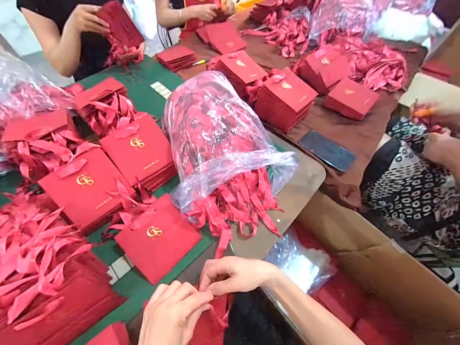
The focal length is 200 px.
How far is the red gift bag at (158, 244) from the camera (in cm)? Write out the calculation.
Edge pixels: (132, 263), (185, 218)
Physical span ≈ 16.3 cm
Span in pixels = √((185 - 132)² + (263 - 218)²) = 70 px
Depth = focal length · physical span / span in pixels = 200 · 16.3 / 70 = 46.6 cm
